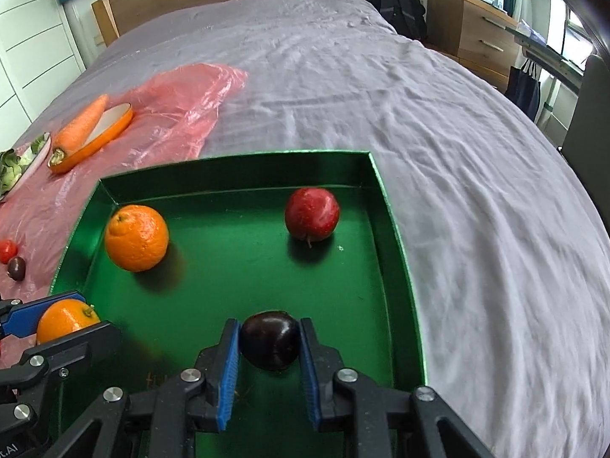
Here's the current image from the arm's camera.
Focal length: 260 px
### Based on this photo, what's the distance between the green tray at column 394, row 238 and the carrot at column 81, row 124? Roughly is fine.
I'd say 45 centimeters.

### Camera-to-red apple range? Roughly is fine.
About 14 centimeters.

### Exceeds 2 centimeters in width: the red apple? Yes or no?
Yes

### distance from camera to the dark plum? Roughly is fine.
Somewhere near 11 centimeters.

